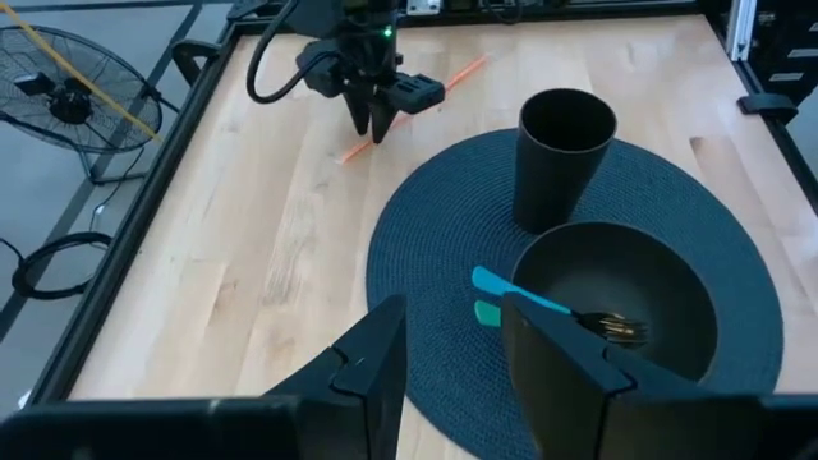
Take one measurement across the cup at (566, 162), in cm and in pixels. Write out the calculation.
Actual size ~ 6.5 cm
Endpoints: (516, 156), (596, 167)
Size in the image = sqrt((596 - 516)**2 + (167 - 156)**2) = 81 px
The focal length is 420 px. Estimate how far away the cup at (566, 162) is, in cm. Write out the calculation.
Depth = focal length * actual size / size in the image = 420 * 6.5 / 81 = 33.7 cm
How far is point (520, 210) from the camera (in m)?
0.414
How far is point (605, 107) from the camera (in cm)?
34.0
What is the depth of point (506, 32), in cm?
62.5
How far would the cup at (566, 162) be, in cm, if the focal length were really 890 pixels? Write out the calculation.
Depth = focal length * actual size / size in the image = 890 * 6.5 / 81 = 71.4 cm
